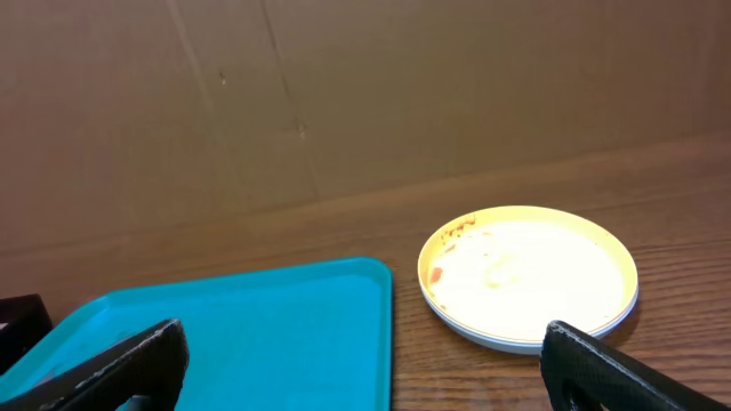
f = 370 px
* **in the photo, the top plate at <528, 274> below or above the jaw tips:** above
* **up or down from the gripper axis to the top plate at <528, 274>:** down
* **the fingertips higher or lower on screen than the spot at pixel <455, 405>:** higher
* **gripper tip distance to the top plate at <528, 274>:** 29.9 cm
